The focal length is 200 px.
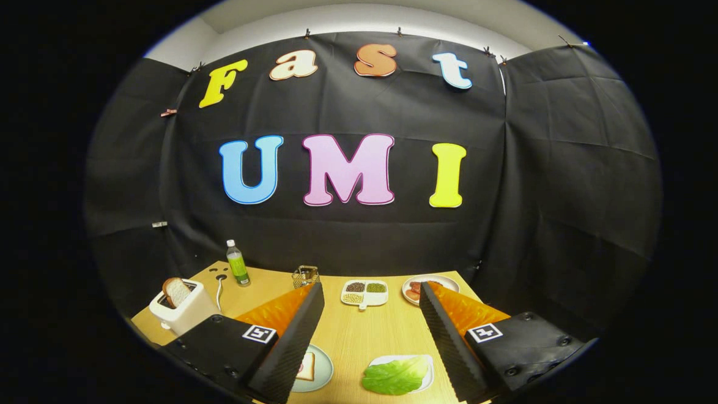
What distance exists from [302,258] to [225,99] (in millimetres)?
1016

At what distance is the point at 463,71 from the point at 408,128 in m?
0.56

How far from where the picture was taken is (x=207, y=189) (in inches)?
31.33

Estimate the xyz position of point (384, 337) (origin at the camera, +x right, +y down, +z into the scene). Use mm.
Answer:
(56, 401, 401)

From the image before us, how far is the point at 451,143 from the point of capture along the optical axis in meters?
0.77

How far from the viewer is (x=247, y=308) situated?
0.50 meters

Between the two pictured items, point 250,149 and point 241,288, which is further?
point 250,149

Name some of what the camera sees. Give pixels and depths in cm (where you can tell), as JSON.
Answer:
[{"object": "small wire basket", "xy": [305, 275]}, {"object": "wooden table", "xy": [358, 336], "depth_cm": 40.9}, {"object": "cord", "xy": [219, 291]}, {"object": "green lettuce leaf", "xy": [394, 376]}, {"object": "white tray", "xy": [427, 362]}, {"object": "white toaster", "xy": [185, 308]}]

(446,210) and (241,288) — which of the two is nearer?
(241,288)

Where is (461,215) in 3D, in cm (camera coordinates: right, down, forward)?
(45.4, 6.7, 80.9)

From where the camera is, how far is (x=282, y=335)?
70 millimetres

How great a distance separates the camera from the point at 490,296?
2.527ft

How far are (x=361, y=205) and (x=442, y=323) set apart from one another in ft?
2.36

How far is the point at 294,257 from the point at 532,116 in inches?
54.73

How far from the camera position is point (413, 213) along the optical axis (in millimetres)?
802

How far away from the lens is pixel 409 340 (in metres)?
0.38

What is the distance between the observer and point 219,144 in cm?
77.2
